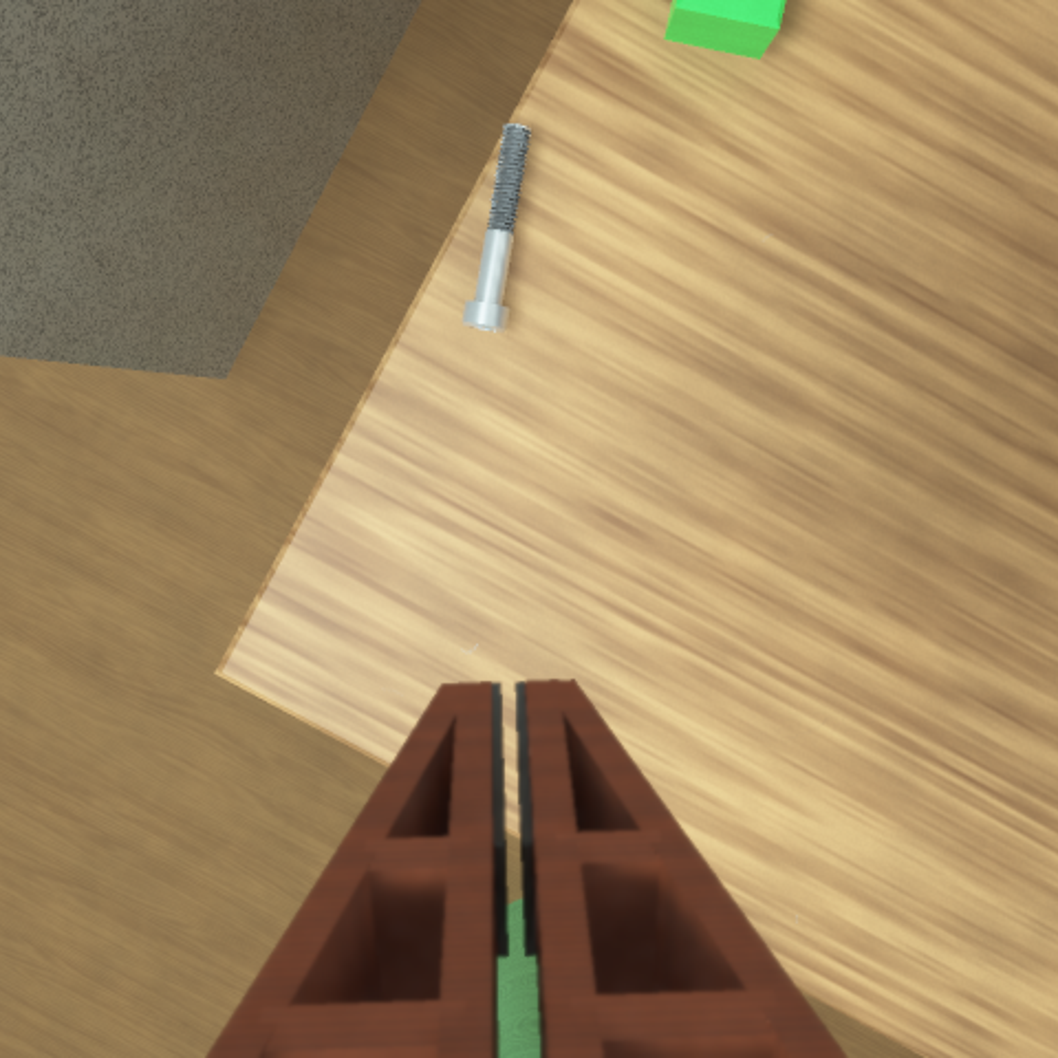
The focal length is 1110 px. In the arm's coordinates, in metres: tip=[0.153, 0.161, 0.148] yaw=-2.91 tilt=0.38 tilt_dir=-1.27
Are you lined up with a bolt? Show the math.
Bolt: at (499, 234)
Spot straight below the gripper: (524, 508)
Gap right in the image ≈ -0.005 m
Gap up in the image ≈ 0.074 m
Image right, in the arm's axes = (cos(yaw), sin(yaw)) = (cos(-2.91), sin(-2.91)) = (-0.973, -0.230)
Image up, in the arm's axes = (-sin(yaw), cos(yaw)) = (0.230, -0.973)
Move = gap right · image right + gap up · image up = -0.005 · (-0.973, -0.230) + 0.074 · (0.230, -0.973) = (0.022, -0.071) m
Target = tip + move = (0.153, 0.161) + (0.022, -0.071) = (0.175, 0.090) m
Distance to move = √(0.022² + (-0.071)²) = 0.074 m
Lined up (within 0.02 m)? 0.074 ≥ 0.02, so no
